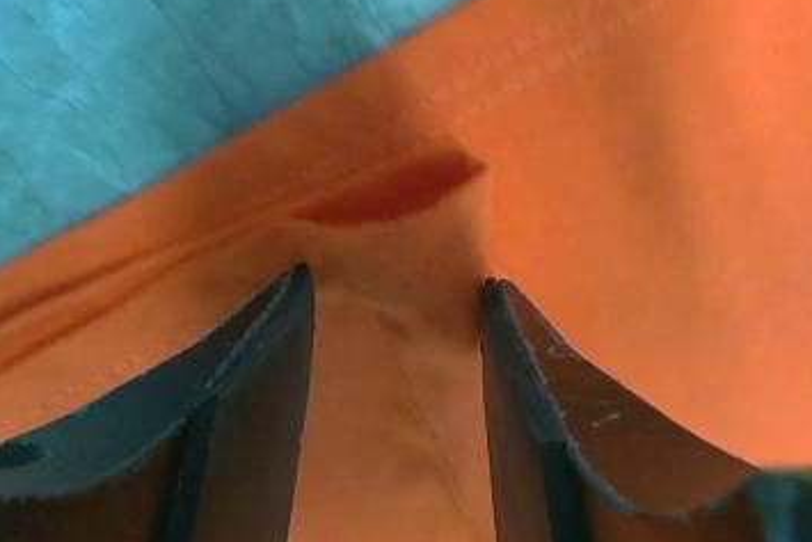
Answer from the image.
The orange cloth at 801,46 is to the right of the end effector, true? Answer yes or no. Yes
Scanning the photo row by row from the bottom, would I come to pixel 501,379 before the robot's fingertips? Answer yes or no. Yes
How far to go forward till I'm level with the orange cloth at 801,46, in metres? 0.045
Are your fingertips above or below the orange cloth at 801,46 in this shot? Below
